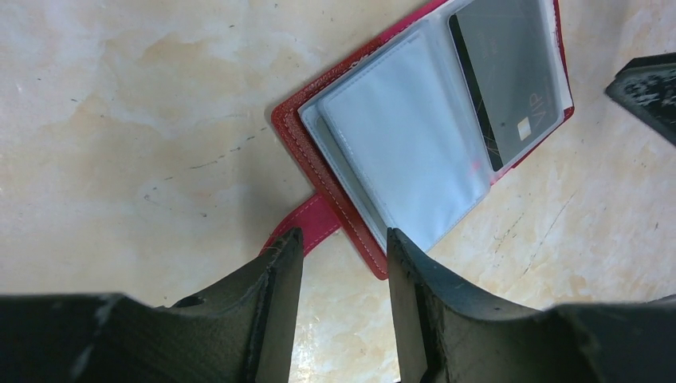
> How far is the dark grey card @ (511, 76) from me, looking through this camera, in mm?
172 millimetres.
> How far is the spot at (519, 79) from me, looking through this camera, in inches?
6.9 inches.
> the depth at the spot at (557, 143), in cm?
21.8 centimetres.
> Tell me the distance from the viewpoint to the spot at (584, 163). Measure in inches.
9.3 inches.
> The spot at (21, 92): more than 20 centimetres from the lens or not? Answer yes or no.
No.
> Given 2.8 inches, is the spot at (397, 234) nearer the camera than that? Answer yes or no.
No.
